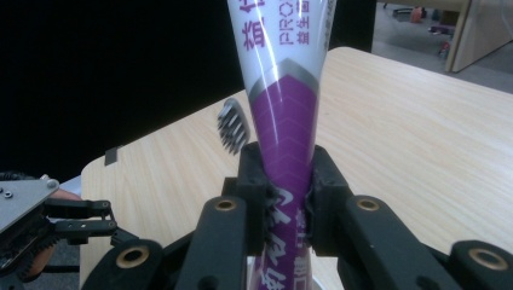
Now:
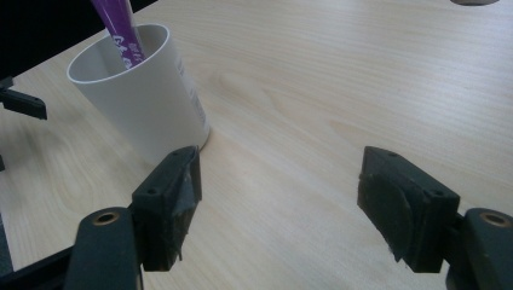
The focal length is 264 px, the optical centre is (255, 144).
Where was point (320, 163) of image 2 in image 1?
out of view
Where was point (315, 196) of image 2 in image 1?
out of view
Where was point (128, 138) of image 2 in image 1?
out of view
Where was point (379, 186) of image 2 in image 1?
on the gripper
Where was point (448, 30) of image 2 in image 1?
out of view
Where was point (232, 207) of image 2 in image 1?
out of view
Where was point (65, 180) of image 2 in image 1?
out of view
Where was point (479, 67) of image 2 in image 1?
out of view
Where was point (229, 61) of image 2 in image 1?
hidden
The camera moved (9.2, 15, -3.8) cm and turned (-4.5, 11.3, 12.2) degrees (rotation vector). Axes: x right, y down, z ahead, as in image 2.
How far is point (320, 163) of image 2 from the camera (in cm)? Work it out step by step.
Same point in image 1: out of view, so can't triangulate
Depth: about 20.6 cm
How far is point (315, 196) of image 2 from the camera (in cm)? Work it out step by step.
Same point in image 1: out of view, so can't triangulate
Depth: about 18.8 cm
